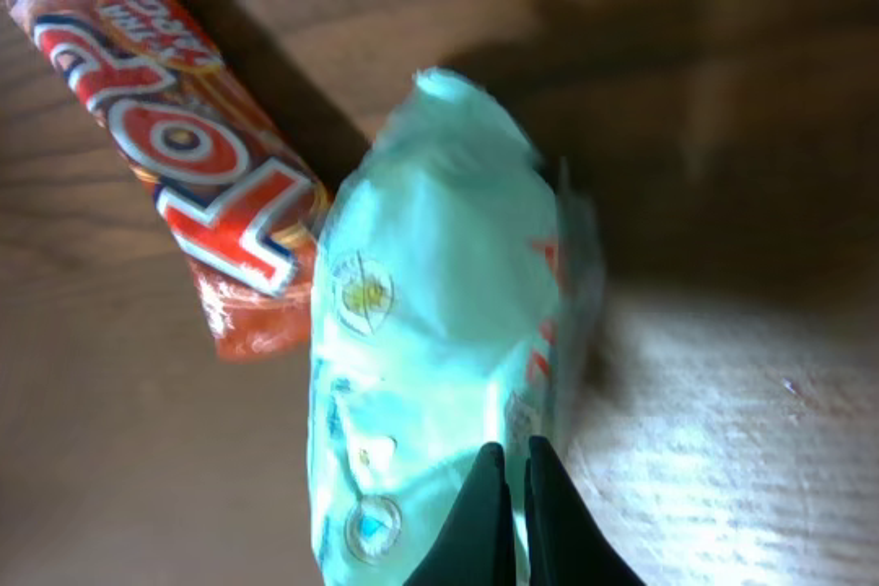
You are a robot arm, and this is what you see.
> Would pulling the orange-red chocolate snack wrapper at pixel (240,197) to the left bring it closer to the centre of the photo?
no
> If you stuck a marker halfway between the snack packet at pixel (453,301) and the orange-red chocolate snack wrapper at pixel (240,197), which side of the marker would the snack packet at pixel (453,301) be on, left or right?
right
